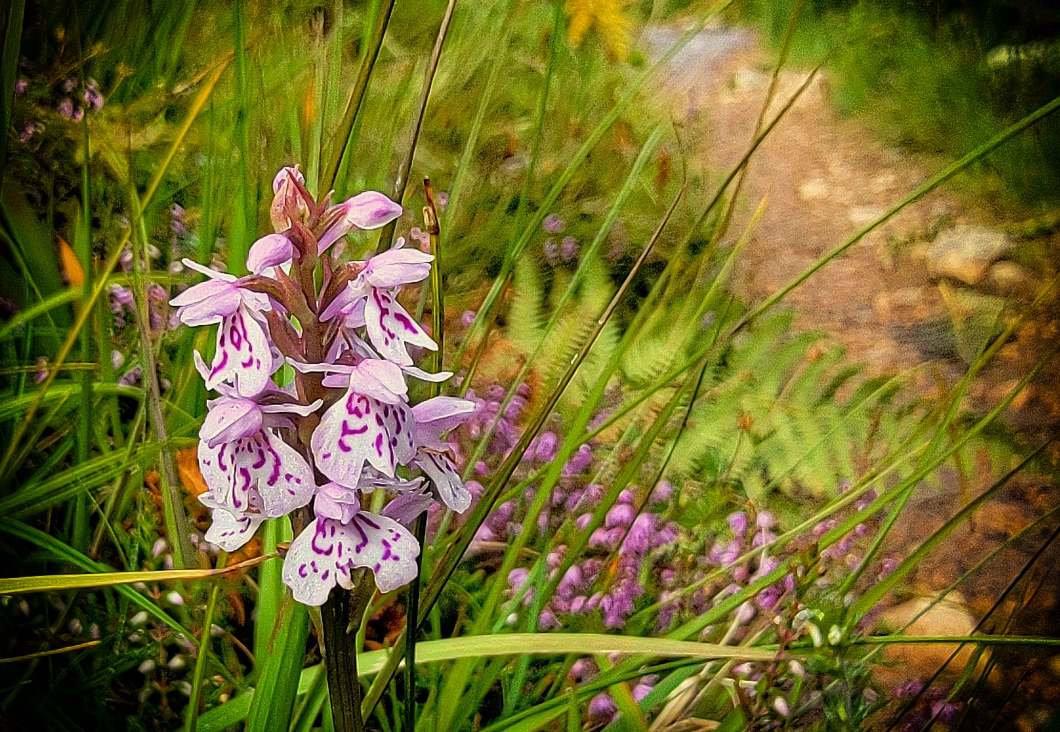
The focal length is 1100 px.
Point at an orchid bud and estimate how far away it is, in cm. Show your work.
Location: (357, 216)
Edges: (317, 238), (392, 201)
Size in pixels = sqrt((392 - 317)^2 + (238 - 201)^2) = 84 px
Real size ≈ 1.3 cm
Depth = focal length * real size / size in pixels = 1100 * 1.3 / 84 = 17.0 cm
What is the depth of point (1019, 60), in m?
0.25
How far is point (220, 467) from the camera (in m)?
0.17
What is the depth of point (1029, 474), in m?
0.25
